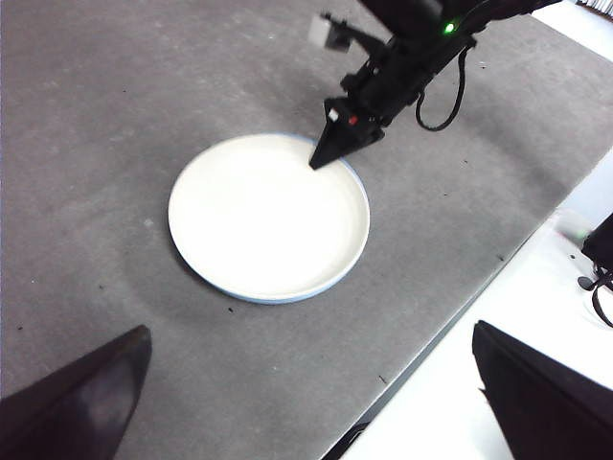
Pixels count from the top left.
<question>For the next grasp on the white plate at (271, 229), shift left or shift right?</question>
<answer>left</answer>
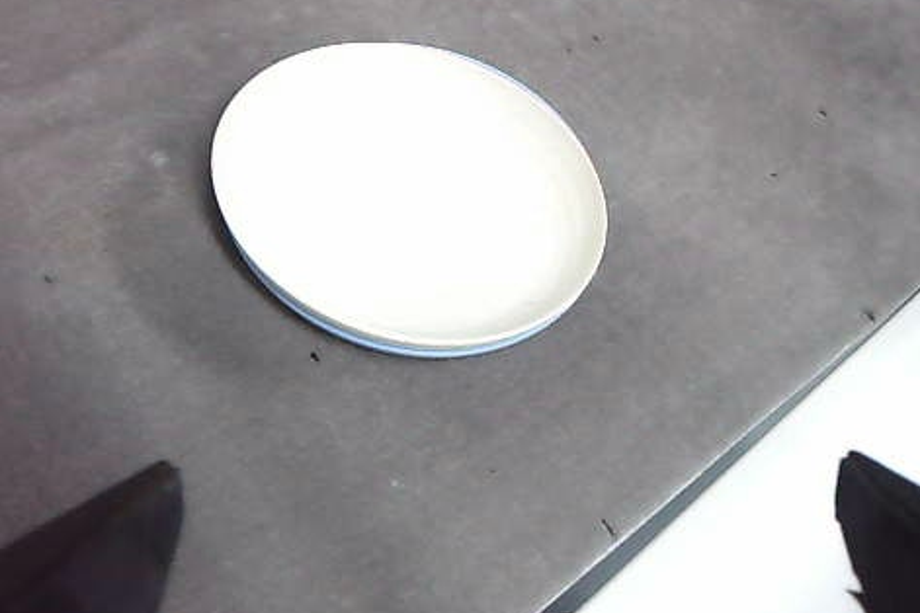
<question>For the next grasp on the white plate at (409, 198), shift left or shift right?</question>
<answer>left</answer>
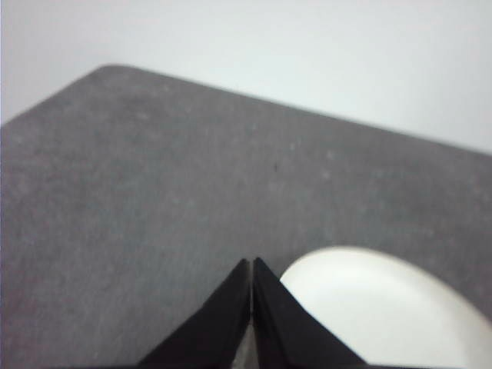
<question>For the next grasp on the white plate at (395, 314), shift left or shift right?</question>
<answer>right</answer>
